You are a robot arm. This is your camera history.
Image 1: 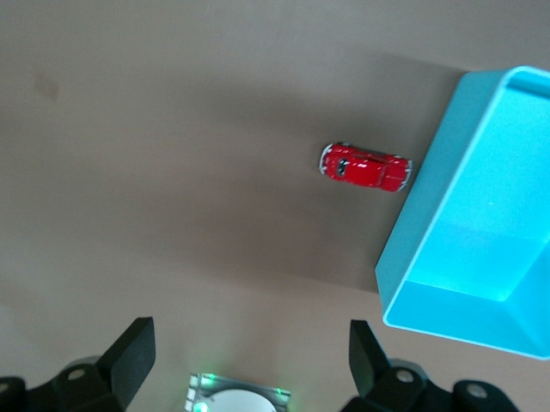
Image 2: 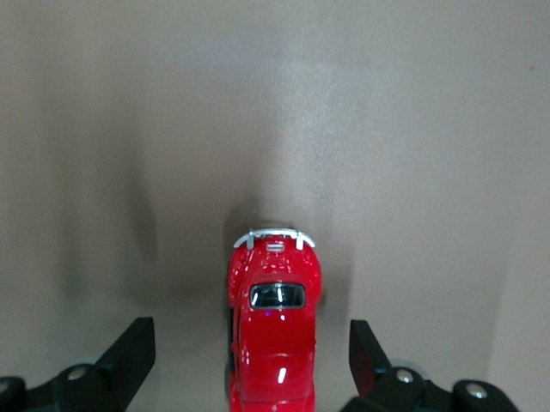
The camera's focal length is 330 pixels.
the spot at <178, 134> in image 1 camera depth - 43 centimeters.
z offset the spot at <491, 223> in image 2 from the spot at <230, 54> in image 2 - 3 centimeters.
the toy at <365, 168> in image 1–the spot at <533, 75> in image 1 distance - 18 centimeters.
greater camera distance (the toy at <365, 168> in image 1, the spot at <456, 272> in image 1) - The spot at <456, 272> in image 1.
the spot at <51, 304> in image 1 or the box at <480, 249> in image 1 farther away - The spot at <51, 304> in image 1.
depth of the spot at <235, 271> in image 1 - 52 centimeters.
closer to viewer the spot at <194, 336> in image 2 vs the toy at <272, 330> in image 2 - The toy at <272, 330> in image 2.
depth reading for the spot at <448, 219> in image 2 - 18 centimeters.
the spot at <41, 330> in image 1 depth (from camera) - 60 centimeters.
